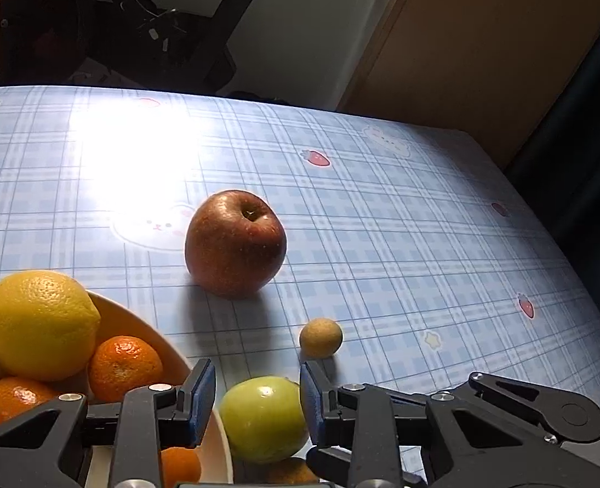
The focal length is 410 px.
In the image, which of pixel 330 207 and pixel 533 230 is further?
pixel 533 230

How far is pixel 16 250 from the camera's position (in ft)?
0.698

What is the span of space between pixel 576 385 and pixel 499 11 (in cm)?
49.4

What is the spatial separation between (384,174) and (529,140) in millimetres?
376

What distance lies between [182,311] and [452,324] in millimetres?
211

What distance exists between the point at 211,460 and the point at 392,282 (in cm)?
20.2

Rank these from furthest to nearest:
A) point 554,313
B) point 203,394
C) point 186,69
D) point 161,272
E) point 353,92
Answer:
point 186,69 → point 353,92 → point 554,313 → point 161,272 → point 203,394

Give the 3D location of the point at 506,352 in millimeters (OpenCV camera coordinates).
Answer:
(181, 90, 316)

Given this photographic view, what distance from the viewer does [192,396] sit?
0.100 m

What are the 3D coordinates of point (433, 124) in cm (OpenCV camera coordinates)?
(21.9, -19.6, 62.5)

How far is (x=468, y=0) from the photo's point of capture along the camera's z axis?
1.545ft

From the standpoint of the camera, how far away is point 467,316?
12.81 inches

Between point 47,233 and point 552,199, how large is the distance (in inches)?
27.16

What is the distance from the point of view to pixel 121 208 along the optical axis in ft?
0.874

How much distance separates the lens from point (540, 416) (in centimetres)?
14.5

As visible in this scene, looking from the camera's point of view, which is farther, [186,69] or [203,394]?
[186,69]

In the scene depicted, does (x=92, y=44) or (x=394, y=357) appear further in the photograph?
(x=92, y=44)

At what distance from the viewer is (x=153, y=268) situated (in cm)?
24.5

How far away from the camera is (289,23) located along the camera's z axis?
1.033 meters

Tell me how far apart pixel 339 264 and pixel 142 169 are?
0.550ft

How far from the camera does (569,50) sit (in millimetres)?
483

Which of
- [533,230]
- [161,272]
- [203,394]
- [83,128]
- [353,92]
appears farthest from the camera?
[353,92]

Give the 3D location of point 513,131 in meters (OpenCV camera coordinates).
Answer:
(0.364, -0.192, 0.610)
